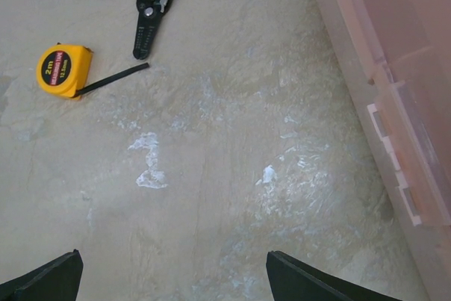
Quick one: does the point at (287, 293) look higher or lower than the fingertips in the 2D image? In the 2D image, the point at (287, 293) appears lower than the fingertips.
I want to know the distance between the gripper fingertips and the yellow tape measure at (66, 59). Close to 11.2 inches.
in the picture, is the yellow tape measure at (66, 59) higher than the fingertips Yes.
